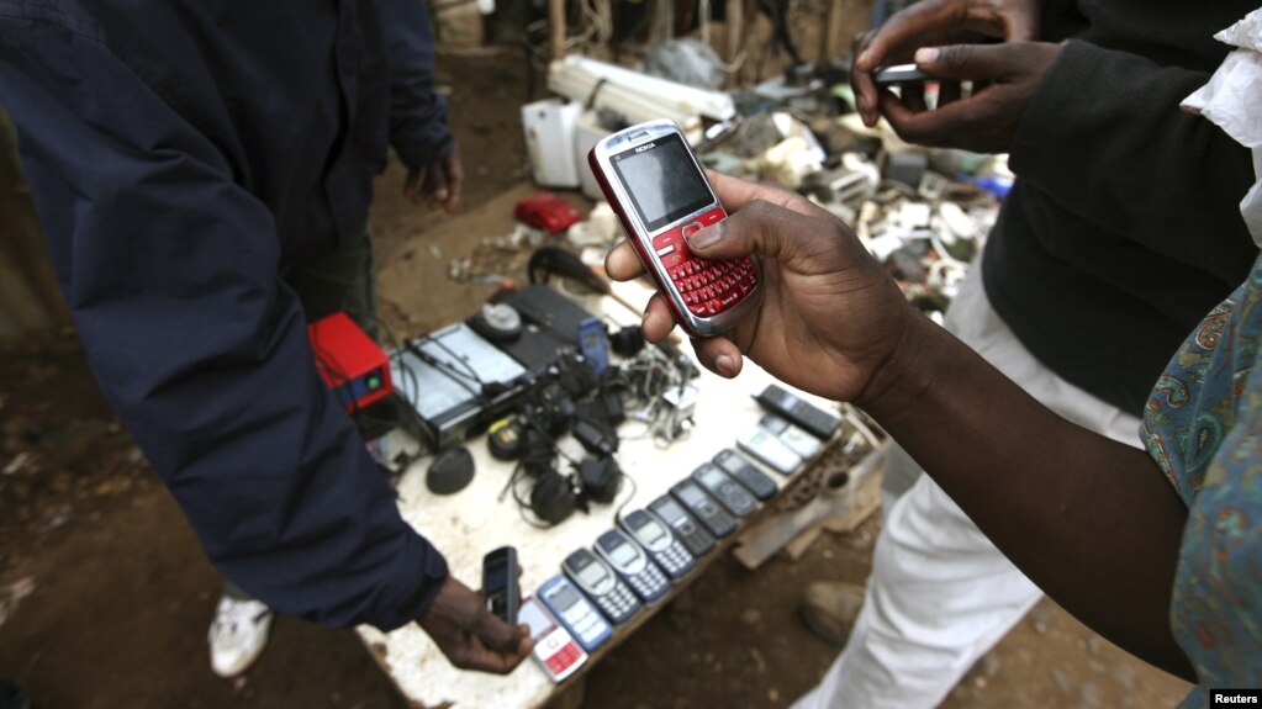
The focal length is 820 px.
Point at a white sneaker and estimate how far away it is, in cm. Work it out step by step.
Pixel: (237, 635)
Edge pixels: (222, 676), (252, 598)
Size in pixels = √((252 - 222)² + (676 - 598)²) = 84 px
Physical size ≈ 14.0 cm
Depth = focal length × physical size / size in pixels = 820 × 14.0 / 84 = 136.7 cm
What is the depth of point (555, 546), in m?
1.062
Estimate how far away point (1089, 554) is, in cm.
55.9
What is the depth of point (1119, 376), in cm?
86.5
